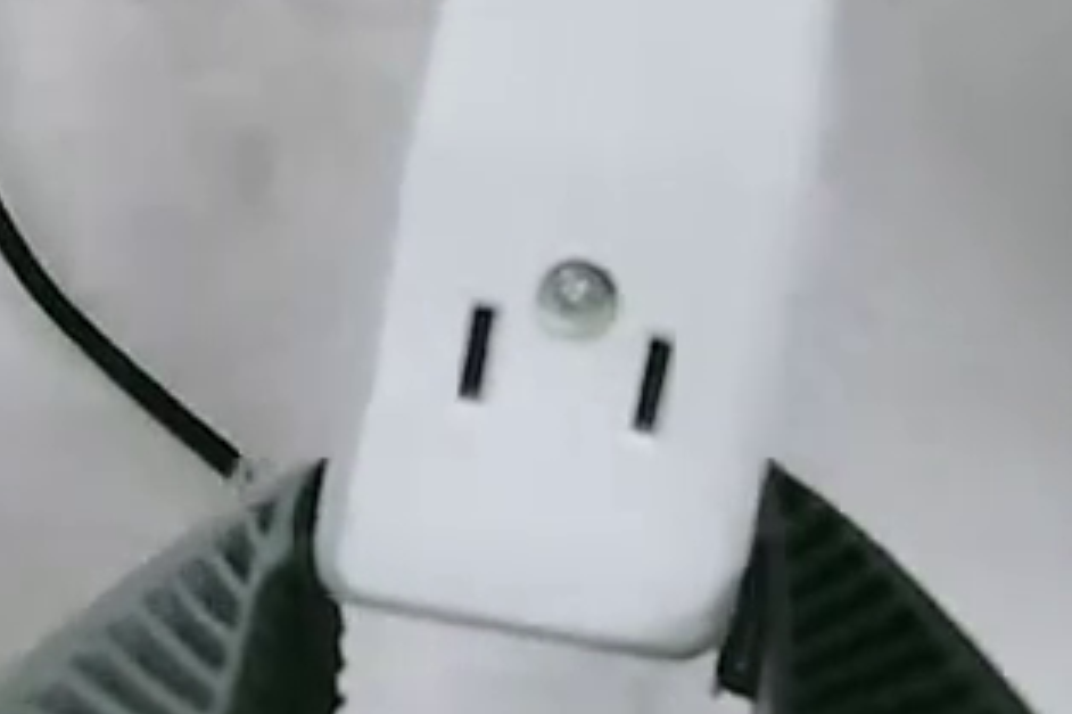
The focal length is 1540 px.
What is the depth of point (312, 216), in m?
0.200
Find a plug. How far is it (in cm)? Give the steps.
Position in the image: (612, 169)
Edge pixels: (405, 188), (800, 272)
Span in the image = √((800 - 405)² + (272 - 188)²) = 404 px
Real span ≈ 2.7 cm
Depth = focal length · real span / span in the image = 1540 · 2.7 / 404 = 10.3 cm
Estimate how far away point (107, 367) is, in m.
0.207
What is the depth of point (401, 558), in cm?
10.3
